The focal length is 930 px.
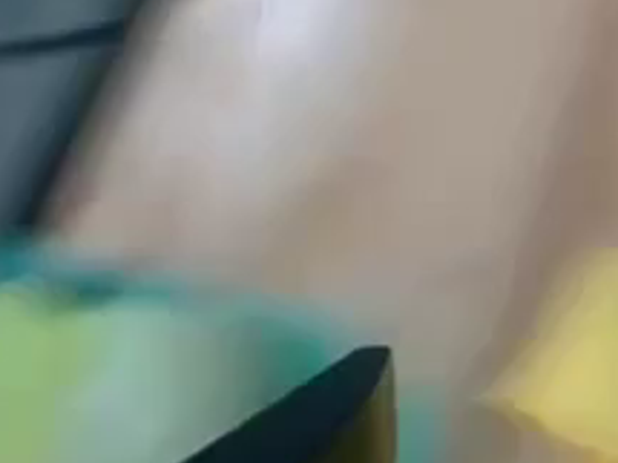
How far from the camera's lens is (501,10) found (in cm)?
40.1

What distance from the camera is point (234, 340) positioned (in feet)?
1.061

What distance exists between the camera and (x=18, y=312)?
0.415 metres

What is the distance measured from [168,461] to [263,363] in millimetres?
56

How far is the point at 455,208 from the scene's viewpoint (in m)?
0.368

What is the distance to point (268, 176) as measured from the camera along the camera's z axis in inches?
18.15

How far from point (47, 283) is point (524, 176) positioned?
20.4 centimetres

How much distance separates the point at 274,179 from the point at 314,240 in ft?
0.172

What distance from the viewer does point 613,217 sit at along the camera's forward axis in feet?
1.028

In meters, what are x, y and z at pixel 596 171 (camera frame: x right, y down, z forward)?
(0.105, -0.022, 0.327)

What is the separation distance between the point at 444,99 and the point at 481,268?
3.58 inches

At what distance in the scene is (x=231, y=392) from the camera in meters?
0.321

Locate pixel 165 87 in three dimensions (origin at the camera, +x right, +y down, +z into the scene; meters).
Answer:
(-0.080, -0.084, 0.571)

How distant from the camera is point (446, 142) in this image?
0.387 m

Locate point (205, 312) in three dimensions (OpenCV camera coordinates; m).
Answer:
(-0.034, 0.028, 0.335)

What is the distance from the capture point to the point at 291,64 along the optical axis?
493mm

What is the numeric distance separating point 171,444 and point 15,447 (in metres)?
0.088

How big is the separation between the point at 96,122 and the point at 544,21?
32.0cm
